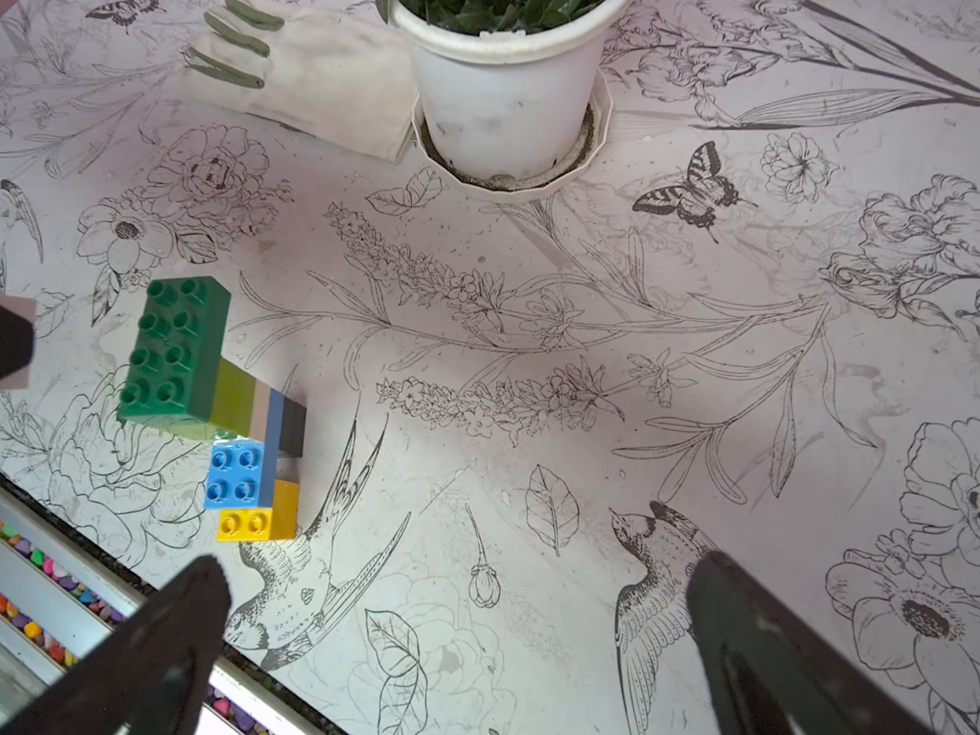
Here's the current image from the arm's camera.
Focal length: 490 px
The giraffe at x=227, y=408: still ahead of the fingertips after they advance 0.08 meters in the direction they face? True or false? true
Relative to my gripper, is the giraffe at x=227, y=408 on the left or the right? The answer is left.
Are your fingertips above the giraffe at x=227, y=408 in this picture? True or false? False.
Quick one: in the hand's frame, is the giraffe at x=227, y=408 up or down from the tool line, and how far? It's 0.064 meters down in the gripper's frame.
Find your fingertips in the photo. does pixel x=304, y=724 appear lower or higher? Pixel x=304, y=724 is lower in the photo.
